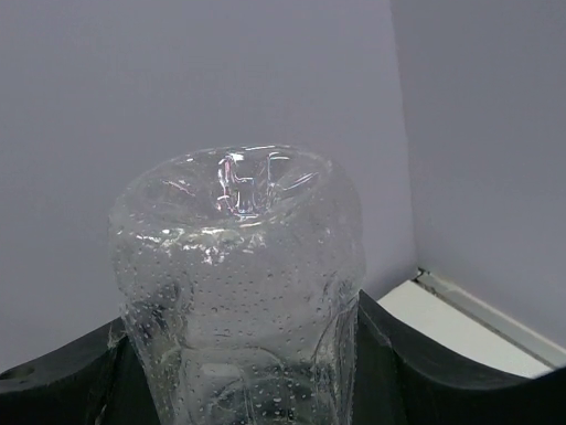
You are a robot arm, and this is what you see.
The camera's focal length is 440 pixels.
depth of pixel (200, 115) relative to pixel (257, 301), how much more
Answer in inches.
13.8 inches.
Which sits further from the lens, pixel (7, 169) or pixel (445, 305)?
Pixel (445, 305).
How far away from the viewer does pixel (109, 81) sit in inches?
15.9 inches.
Please estimate how far pixel (143, 414) lies from pixel (257, 301). Answer in inches.
1.5 inches.
Say which is more distant from the camera: pixel (143, 414) or pixel (361, 223).
Pixel (361, 223).
